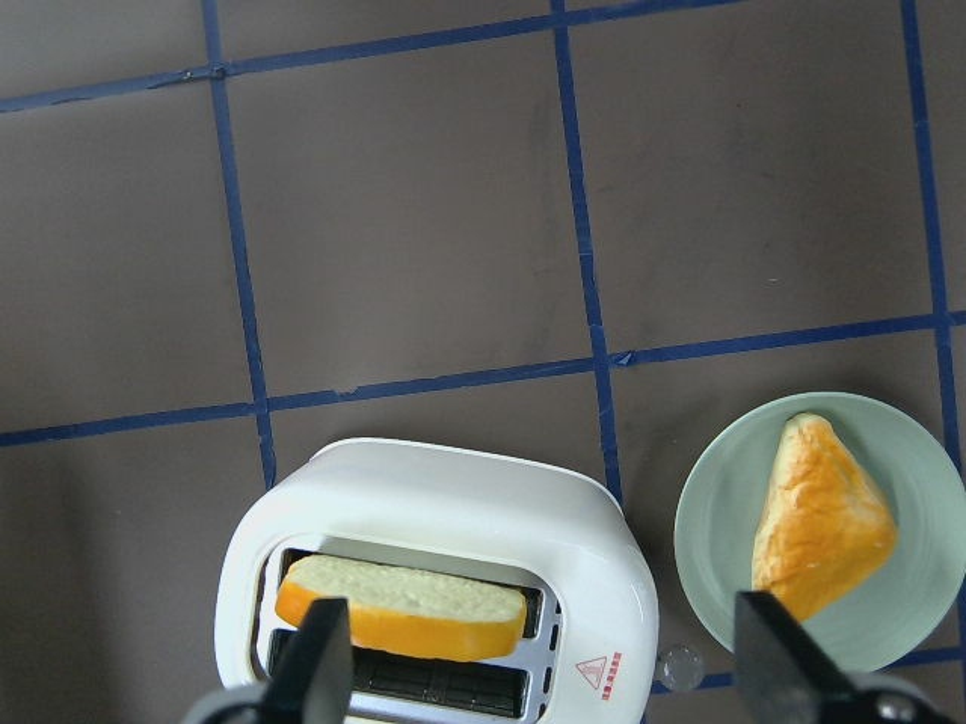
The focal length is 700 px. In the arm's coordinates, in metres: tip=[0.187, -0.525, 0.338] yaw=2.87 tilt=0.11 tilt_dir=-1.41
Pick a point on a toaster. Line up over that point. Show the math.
Toaster: pixel (538, 528)
Where the gripper would land: (526, 444)
Error right in the image ≈ 0.005 m
Error up in the image ≈ -0.024 m
Image right, in the arm's axes = (cos(yaw), sin(yaw)) = (cos(2.87), sin(2.87)) = (-0.963, 0.268)
Image up, in the arm's axes = (-sin(yaw), cos(yaw)) = (-0.268, -0.963)
Move = error right × image right + error up × image up = 0.005 × (-0.963, 0.268) + (-0.024) × (-0.268, -0.963) = (0.002, 0.024) m
New position = tip + move = (0.187, -0.525) + (0.002, 0.024) = (0.189, -0.501) m
Length of the move = √(0.002² + 0.024²) = 0.024 m
Lined up before moving (within 0.02 m)? 0.024 ≥ 0.02, so no
